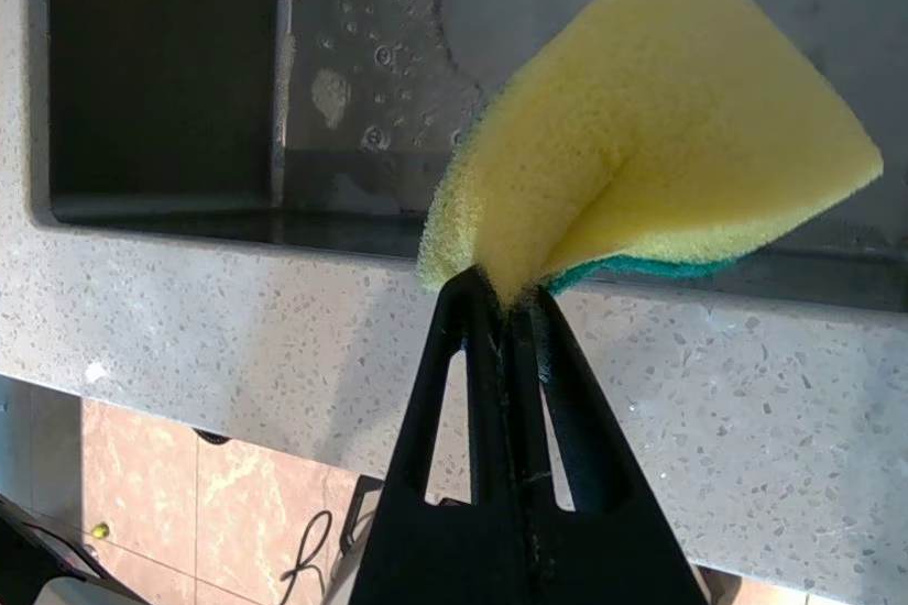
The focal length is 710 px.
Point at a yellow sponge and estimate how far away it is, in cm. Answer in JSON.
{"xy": [668, 141], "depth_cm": 12.8}
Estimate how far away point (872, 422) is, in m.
0.24
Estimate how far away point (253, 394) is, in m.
0.36
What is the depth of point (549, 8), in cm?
49.7
